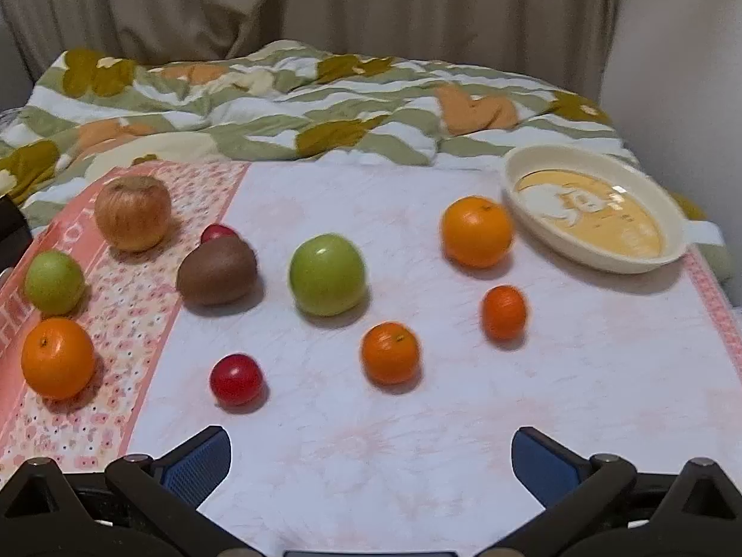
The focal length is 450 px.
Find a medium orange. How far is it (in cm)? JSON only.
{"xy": [477, 230], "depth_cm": 32.1}
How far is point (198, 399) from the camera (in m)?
0.27
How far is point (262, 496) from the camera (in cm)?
22.8
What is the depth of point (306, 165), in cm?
44.6
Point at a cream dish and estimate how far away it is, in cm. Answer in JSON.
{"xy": [662, 220], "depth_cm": 38.6}
